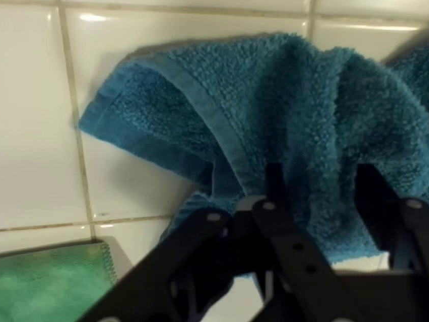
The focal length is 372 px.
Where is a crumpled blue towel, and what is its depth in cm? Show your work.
Position in the image: (374, 104)
Endpoints: (322, 50), (352, 258)
Size in the image = √((352 − 322)² + (258 − 50)²) = 210 px
Real size ≈ 9.1 cm
Distance = focal length × real size / size in the image = 372 × 9.1 / 210 = 16.1 cm
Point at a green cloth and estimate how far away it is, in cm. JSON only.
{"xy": [24, 287], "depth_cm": 19.4}
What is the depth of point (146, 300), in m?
0.09
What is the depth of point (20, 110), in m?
0.17
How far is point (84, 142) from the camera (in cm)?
17.9
